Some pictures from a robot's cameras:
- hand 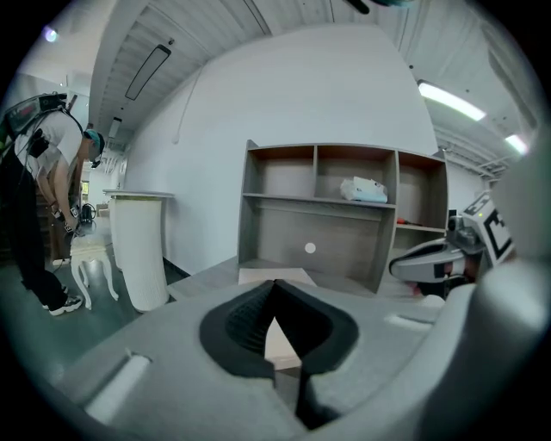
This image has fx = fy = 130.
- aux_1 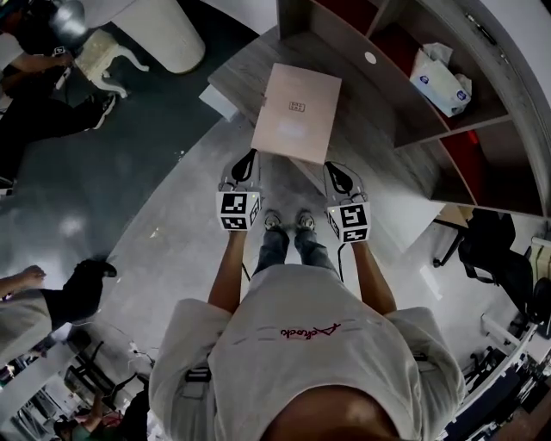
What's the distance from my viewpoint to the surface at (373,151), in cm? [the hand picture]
That's 40.8 cm.

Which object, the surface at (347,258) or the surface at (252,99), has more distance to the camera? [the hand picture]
Looks like the surface at (252,99).

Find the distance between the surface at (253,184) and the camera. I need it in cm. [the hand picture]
Looks like 63.2 cm.

